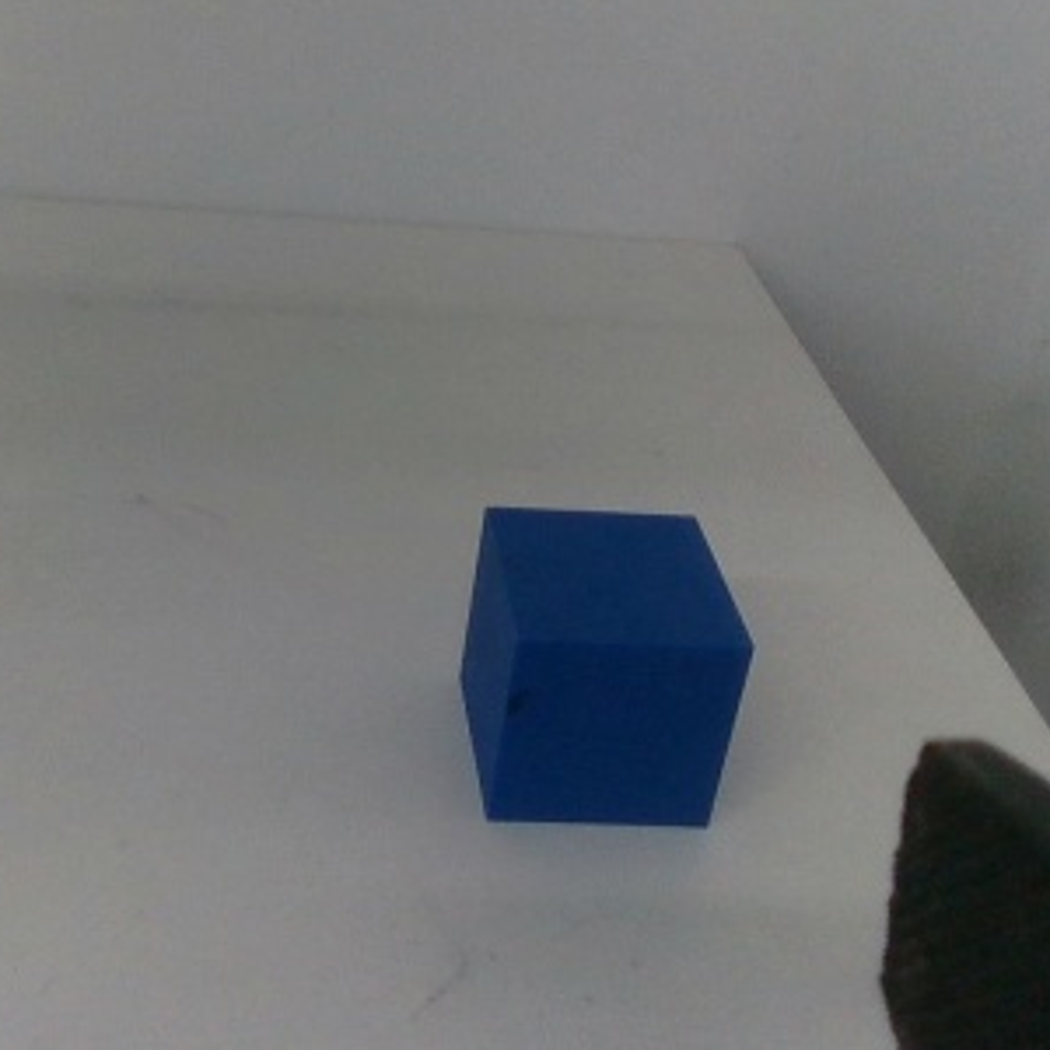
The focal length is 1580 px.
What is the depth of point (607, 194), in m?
0.639
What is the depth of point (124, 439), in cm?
47.7
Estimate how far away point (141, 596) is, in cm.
40.6
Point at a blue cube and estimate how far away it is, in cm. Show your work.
Position in the image: (600, 663)
Edges: (600, 825), (613, 514)
Size in the image = √((613 - 600)² + (825 - 514)²) = 311 px
Physical size ≈ 6.9 cm
Depth = focal length × physical size / size in the image = 1580 × 6.9 / 311 = 35.1 cm
